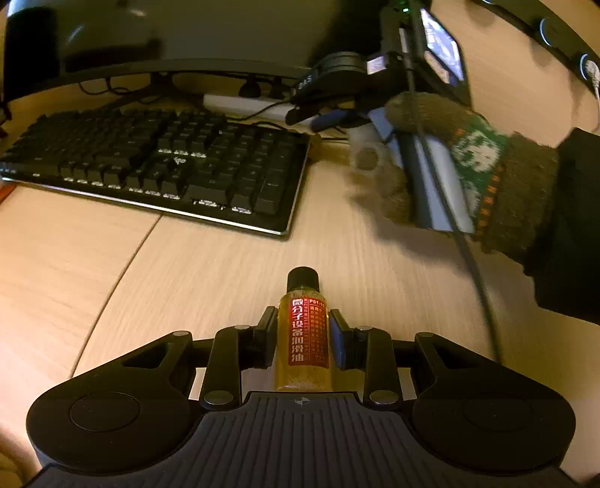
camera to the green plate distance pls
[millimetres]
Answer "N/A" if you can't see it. N/A
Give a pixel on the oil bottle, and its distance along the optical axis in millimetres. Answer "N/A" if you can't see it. [303, 330], 120 mm
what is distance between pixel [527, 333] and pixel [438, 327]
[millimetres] 109 mm
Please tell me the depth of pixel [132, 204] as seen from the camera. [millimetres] 209 mm
